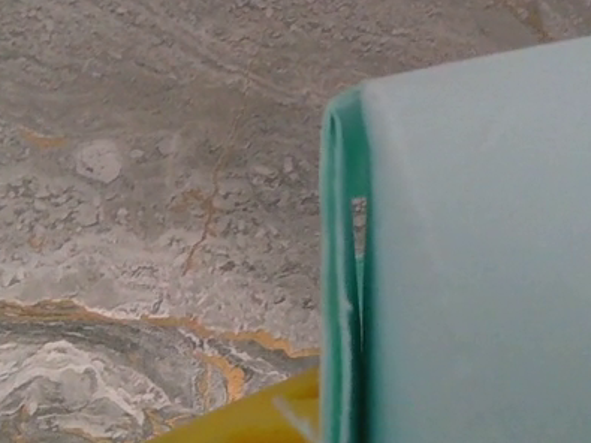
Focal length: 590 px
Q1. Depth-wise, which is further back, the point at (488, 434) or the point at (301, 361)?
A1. the point at (301, 361)

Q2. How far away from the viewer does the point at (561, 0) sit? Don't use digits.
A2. one hundred forty-seven millimetres

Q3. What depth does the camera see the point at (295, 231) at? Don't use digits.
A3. one hundred fifty millimetres

